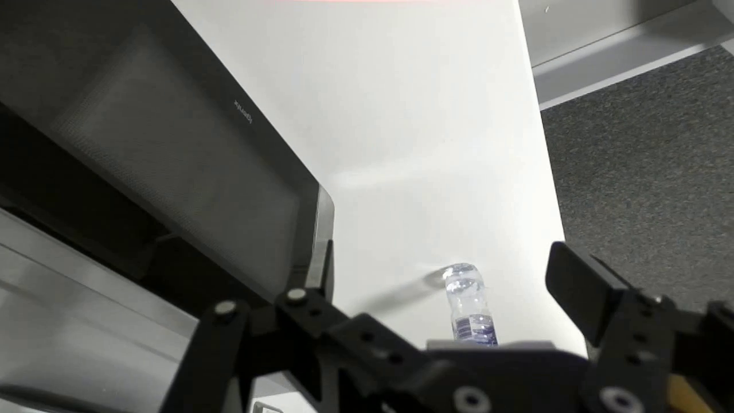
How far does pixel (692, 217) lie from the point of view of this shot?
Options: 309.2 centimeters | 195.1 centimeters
195.1 centimeters
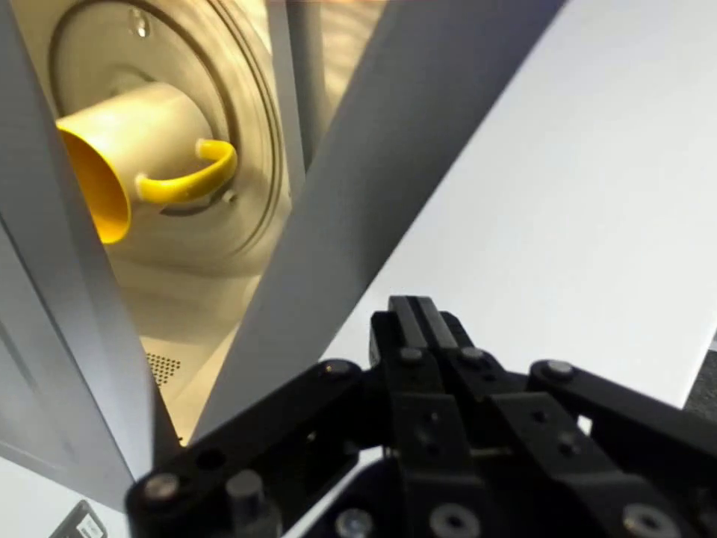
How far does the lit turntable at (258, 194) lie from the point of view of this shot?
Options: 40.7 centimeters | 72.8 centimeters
40.7 centimeters
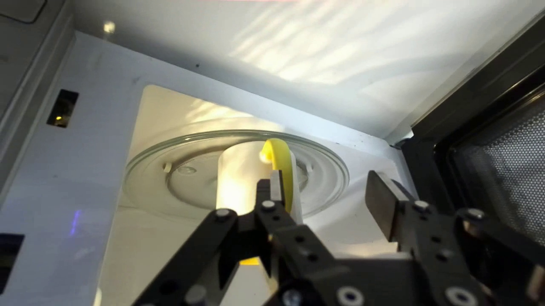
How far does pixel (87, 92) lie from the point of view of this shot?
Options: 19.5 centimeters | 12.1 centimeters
19.5 centimeters
